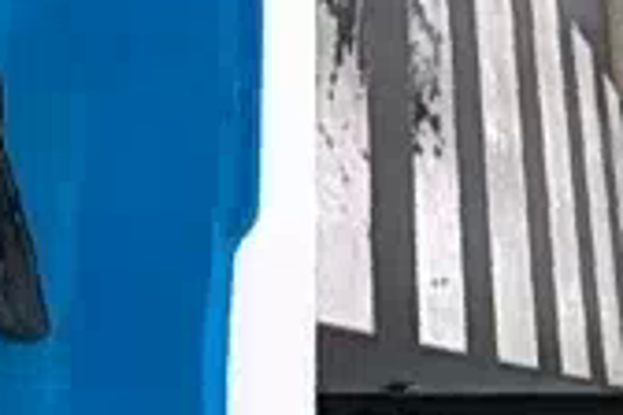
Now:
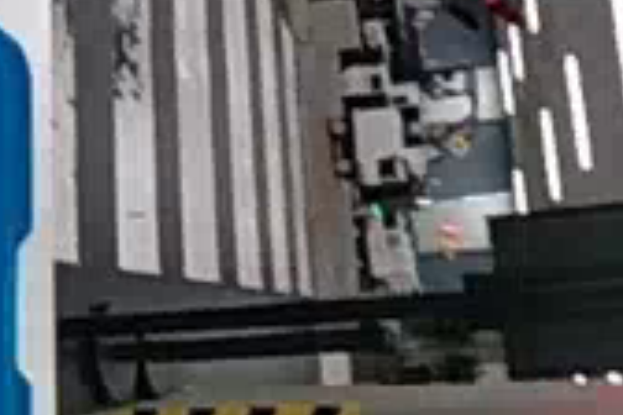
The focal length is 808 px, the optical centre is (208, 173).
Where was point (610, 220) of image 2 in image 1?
out of view
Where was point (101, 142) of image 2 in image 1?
[399, 202]
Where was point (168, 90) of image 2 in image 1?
[475, 148]
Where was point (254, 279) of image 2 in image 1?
[580, 367]
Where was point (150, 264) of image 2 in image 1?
[456, 341]
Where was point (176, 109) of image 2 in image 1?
[483, 169]
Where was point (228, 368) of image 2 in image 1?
out of view
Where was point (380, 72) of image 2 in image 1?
out of view
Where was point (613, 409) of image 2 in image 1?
out of view
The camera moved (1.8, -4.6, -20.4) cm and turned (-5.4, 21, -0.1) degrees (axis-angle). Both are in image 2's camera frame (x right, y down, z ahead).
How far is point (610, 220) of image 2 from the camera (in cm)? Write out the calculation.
Match in image 1: out of view, so can't triangulate
Depth by eye ≈ 163.8 cm
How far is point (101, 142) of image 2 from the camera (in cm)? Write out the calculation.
Match in image 1: (399, 202)
Lens distortion: small
Corrected for the turn = (399, 202) rotated by (5.4, -21, 0.1) degrees = (99, 125)
Shift in y = 125 − 142 = -17 px
Pixels from centre = 125 − 173 = -48 px
Depth = (focal length × move down − pixels from centre × move ahead) ÷ shift = (808 × (-4.6) − (-48) × (-20.4)) ÷ (-17) = (-3716.8 − 979.2) ÷ (-17) = -4696 ÷ (-17) = 276.2 cm
